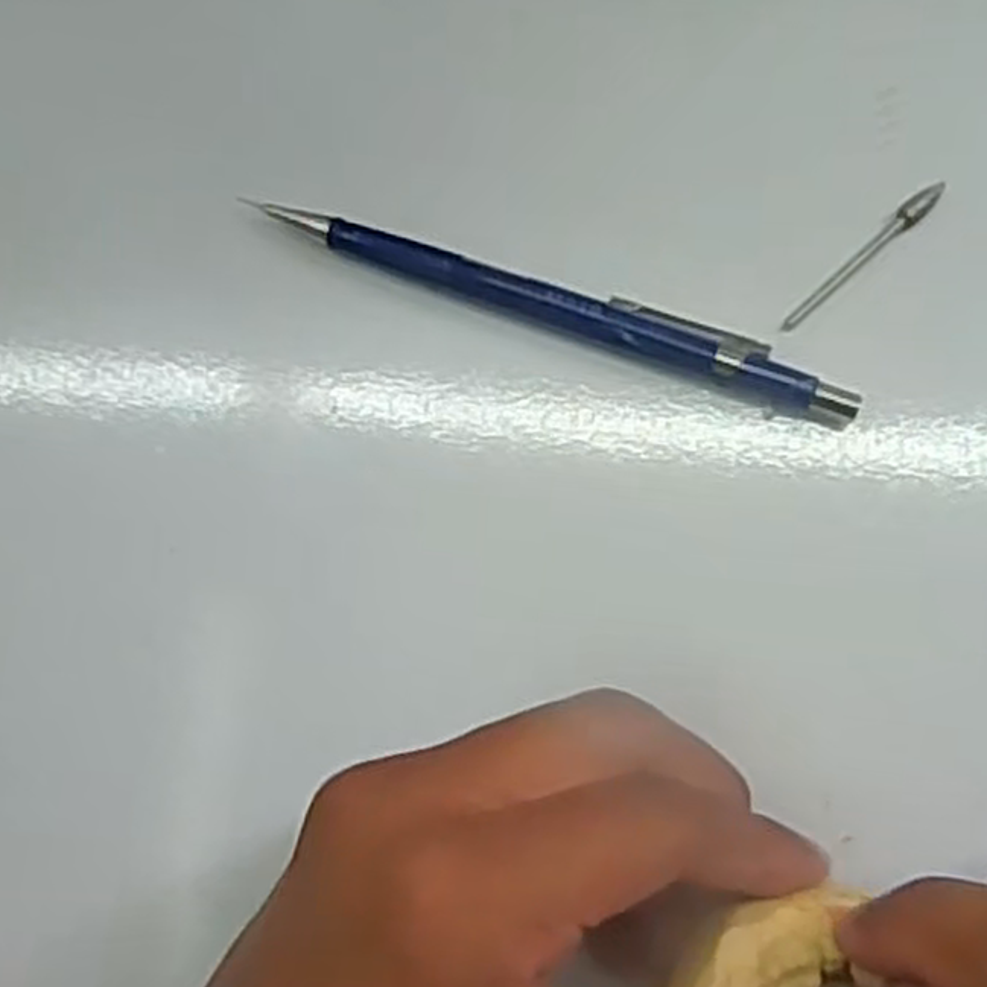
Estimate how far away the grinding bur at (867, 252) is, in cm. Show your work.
Edges: (788, 332), (942, 182)
Real size parallel to the image plane: about 4.7 cm
Size in pixels = sqrt((942 - 788)^2 + (332 - 182)^2) = 215 px
Focal length: about 1170 px
Depth = focal length * real size / size in pixels = 1170 * 4.7 / 215 = 25.6 cm
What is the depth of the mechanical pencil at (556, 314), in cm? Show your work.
Edges: (259, 201), (857, 414)
Real size parallel to the image plane: about 14.0 cm
Size in pixels = sqrt((857 - 259)^2 + (414 - 201)^2) = 635 px
Depth = focal length * real size / size in pixels = 1170 * 14.0 / 635 = 25.8 cm
